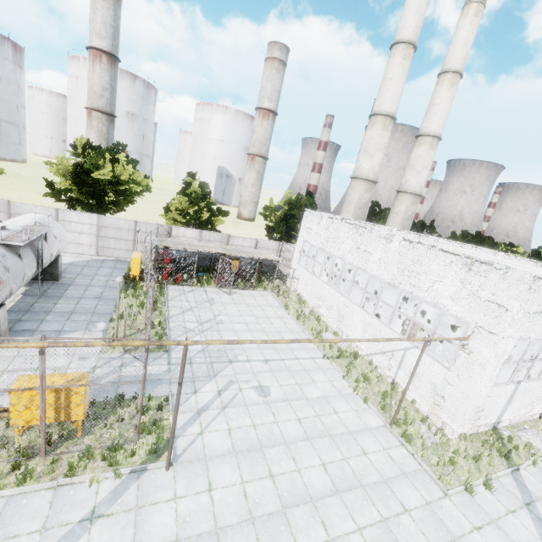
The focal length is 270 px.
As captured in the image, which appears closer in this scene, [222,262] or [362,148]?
[222,262]

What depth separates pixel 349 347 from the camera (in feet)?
59.0

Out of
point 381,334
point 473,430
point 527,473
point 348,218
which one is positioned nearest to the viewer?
point 527,473

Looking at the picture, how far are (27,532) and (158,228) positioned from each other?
22.0m

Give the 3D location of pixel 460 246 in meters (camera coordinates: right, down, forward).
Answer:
(24.99, -3.30, 35.78)

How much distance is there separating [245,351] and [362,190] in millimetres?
21684

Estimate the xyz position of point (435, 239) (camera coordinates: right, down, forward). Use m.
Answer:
(20.49, -3.95, 33.72)

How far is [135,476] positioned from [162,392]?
3398 mm

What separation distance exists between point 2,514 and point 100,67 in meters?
72.0

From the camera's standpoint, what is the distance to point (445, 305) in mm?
13047

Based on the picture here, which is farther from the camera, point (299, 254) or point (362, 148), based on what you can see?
point (362, 148)

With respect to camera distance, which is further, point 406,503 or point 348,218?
point 348,218

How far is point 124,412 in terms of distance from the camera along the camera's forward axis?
966cm

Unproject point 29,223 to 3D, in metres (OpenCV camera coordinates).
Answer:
(-14.01, -2.77, 15.70)

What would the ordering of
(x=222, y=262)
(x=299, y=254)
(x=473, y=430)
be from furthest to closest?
(x=299, y=254) → (x=222, y=262) → (x=473, y=430)

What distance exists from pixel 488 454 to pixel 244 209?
68.6m

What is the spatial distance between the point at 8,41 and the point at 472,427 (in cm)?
13120

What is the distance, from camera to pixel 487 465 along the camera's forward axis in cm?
1127

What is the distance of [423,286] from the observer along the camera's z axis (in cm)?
1418

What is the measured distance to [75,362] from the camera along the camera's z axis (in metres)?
11.7

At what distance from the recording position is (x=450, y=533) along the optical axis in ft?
27.6

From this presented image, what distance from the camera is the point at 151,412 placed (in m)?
10.2

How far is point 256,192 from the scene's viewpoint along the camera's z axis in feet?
239
